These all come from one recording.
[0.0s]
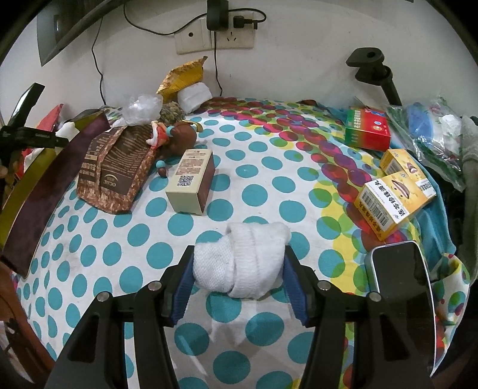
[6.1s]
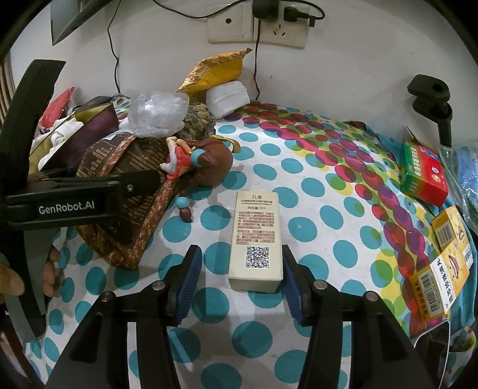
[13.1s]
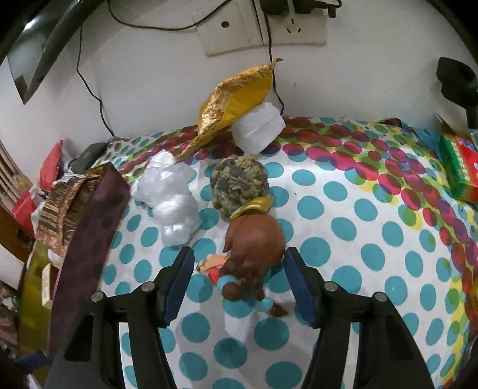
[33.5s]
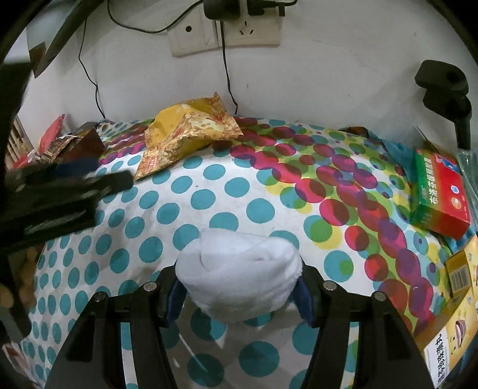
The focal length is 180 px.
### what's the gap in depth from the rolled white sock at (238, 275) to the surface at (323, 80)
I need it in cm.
11.2cm

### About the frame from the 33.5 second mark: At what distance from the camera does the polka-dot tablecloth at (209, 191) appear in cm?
17.4cm

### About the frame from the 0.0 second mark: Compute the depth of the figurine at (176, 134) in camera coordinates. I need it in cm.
19.5cm

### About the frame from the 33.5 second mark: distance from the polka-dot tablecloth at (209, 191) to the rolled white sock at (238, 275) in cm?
11.3cm

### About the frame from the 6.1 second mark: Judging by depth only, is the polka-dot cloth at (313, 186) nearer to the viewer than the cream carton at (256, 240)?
no

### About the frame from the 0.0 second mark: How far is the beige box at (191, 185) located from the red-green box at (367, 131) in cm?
24.1cm

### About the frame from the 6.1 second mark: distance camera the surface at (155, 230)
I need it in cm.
14.0cm

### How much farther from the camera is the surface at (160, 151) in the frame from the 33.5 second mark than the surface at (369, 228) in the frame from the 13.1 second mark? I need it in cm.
8.1cm

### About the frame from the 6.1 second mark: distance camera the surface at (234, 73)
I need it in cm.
20.6cm

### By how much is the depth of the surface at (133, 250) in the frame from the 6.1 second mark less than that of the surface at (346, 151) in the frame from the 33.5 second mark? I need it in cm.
7.8cm

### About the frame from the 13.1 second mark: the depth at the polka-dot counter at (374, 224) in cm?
12.7cm

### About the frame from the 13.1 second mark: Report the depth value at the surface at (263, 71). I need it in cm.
13.3cm

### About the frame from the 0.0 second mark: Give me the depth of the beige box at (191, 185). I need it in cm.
14.7cm

